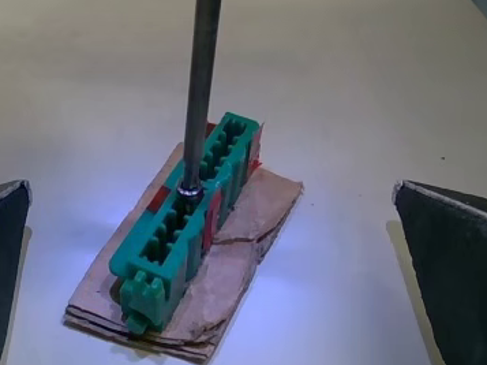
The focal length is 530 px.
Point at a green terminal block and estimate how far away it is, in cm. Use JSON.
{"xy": [173, 231], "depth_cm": 9.6}
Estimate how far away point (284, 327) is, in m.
0.095
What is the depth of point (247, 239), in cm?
10.6
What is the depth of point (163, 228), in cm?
9.3
